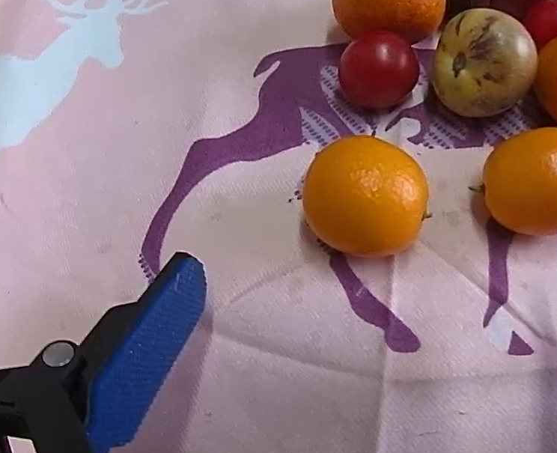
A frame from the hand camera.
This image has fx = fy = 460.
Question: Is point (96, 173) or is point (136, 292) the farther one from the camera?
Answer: point (96, 173)

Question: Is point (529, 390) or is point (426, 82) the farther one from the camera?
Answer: point (426, 82)

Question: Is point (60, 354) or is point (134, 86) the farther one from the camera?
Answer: point (134, 86)

